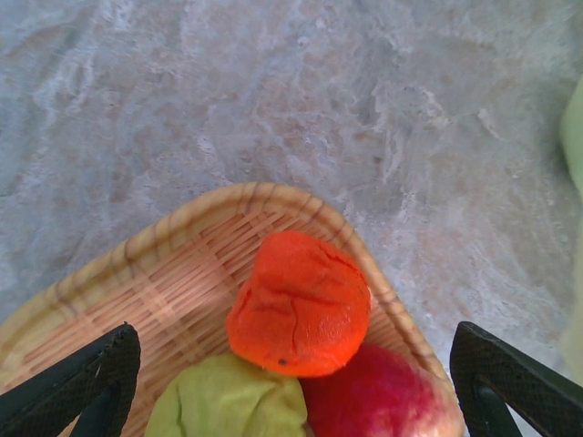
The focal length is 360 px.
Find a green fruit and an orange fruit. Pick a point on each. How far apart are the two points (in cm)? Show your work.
Green fruit: pixel (227, 410), depth ~ 13.5 cm
Orange fruit: pixel (298, 304), depth ~ 13.0 cm
Gap in the image plane ~ 5.0 cm
Depth gap = 13.5 - 13.0 = 0.5 cm
Distance = sqrt(gap in the image plane**2 + depth gap**2) = sqrt(5.0**2 + 0.5**2) = 5.0 cm
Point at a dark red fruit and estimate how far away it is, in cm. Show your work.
Pixel: (378, 400)
Opposite edges: (302, 390), (436, 390)
Size in pixels = 436 - 302 = 134 px
True size ~ 5.7 cm
Distance = focal length * true size / size in pixels = 360 * 5.7 / 134 = 15.3 cm
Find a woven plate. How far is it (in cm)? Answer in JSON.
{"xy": [182, 264], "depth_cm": 17.3}
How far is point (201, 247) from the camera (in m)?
0.175
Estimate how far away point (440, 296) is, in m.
0.211
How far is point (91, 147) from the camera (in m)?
0.188
